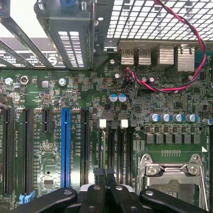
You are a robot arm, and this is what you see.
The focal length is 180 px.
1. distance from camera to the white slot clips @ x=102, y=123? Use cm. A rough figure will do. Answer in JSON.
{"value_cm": 18}
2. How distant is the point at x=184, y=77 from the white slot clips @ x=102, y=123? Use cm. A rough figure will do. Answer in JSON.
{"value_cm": 11}
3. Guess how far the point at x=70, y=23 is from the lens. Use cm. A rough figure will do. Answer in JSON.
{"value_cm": 9}
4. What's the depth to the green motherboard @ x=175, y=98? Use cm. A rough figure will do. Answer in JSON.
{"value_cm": 20}
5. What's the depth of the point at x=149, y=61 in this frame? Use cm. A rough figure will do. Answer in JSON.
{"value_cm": 18}
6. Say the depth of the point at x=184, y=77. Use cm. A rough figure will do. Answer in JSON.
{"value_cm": 20}
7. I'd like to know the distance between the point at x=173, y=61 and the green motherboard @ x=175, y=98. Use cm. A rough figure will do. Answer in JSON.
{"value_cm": 5}
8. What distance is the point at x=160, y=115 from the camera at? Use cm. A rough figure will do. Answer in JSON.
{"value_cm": 20}
